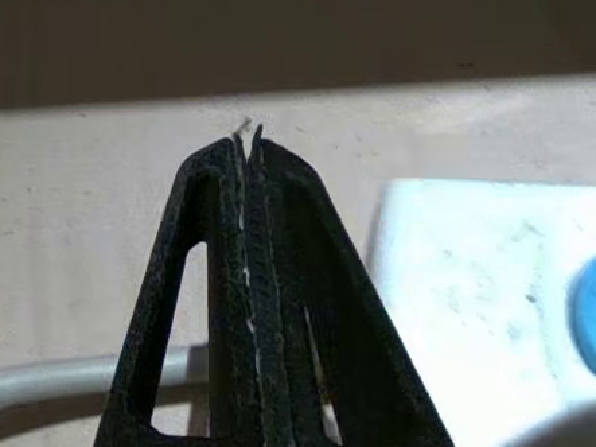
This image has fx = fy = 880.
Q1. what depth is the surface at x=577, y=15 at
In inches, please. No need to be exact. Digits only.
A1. 8

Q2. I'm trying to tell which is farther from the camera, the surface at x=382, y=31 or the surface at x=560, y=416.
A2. surface at x=382, y=31

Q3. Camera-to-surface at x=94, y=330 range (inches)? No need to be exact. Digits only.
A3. 7

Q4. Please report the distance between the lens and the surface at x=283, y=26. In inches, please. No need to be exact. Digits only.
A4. 8

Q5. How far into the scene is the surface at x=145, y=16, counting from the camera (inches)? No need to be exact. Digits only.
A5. 8

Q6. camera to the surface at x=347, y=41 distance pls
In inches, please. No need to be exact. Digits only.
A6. 8

